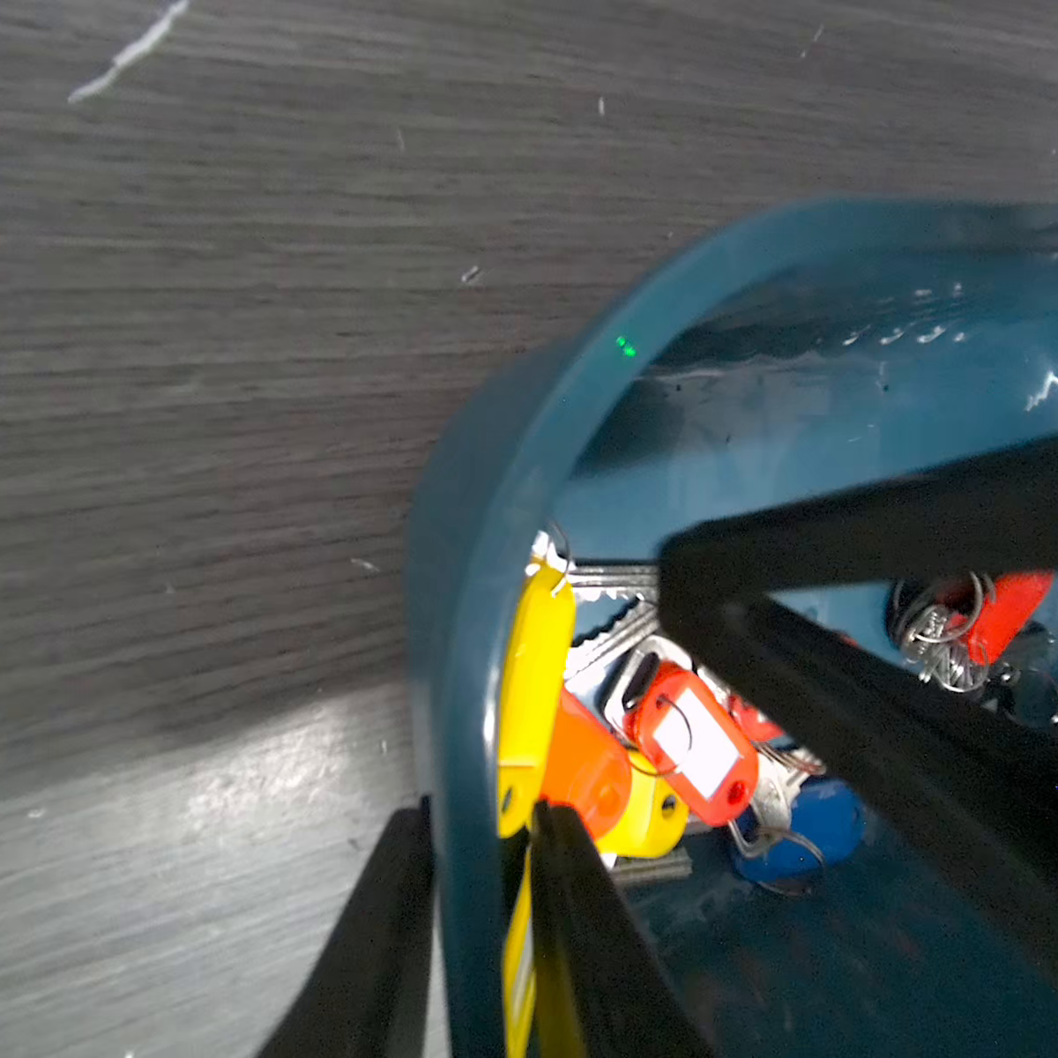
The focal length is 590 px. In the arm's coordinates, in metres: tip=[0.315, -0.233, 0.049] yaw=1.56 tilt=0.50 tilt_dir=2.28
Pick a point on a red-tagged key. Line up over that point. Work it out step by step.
Red-tagged key: at (684, 729)
Going straight down, the gripper lands at: (408, 747)
Gap right in the image ≈ 0.055 m
Gap up in the image ≈ 0.003 m
Image right, in the arm's axes = (cos(yaw), sin(yaw)) = (cos(1.56), sin(1.56)) = (0.011, 1.000)
Image up, in the arm's axes = (-sin(yaw), cos(yaw)) = (-1.000, 0.011)
Move = gap right · image right + gap up · image up = 0.055 · (0.011, 1.000) + 0.003 · (-1.000, 0.011) = (-0.002, 0.055) m
Target = tip + move = (0.315, -0.233) + (-0.002, 0.055) = (0.313, -0.178) m
Distance to move = √((-0.002)² + 0.055²) = 0.055 m
Lined up before moving (within 0.02 m)? 0.055 ≥ 0.02, so no
